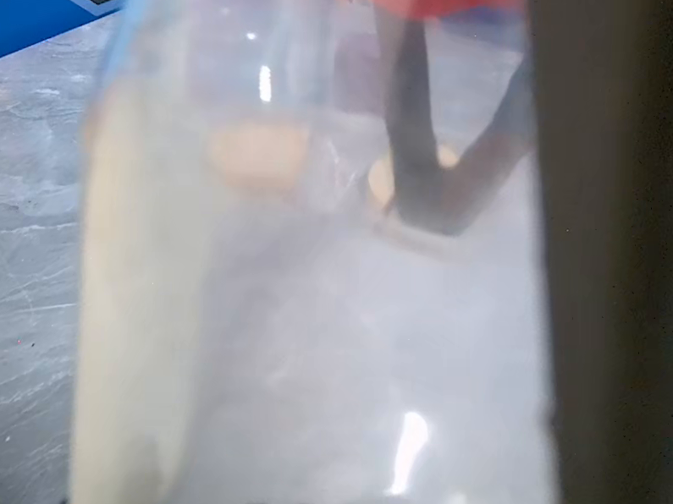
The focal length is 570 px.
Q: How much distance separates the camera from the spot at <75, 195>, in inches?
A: The depth of the spot at <75, 195> is 17.2 inches.
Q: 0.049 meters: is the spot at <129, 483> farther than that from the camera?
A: Yes
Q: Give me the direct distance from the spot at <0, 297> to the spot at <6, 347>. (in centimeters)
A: The distance of the spot at <0, 297> from the spot at <6, 347> is about 3.9 centimeters.
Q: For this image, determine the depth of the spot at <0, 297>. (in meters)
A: The estimated depth of the spot at <0, 297> from the camera is 0.375 meters.
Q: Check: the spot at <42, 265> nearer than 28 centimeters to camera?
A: No
